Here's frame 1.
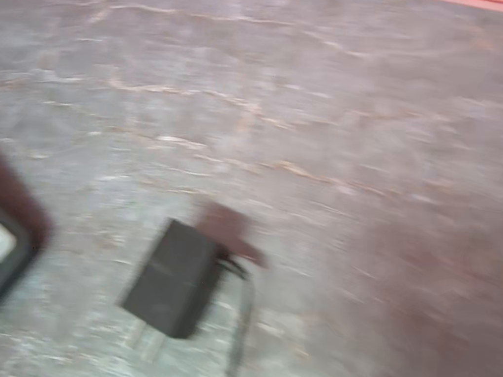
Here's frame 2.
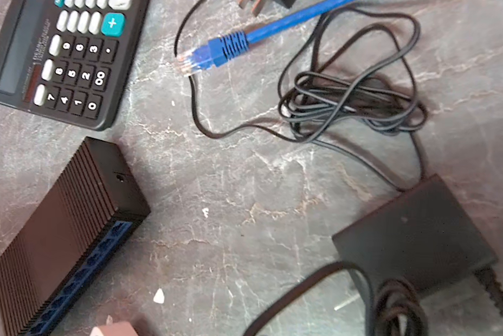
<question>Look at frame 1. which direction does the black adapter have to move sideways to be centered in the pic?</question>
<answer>right</answer>
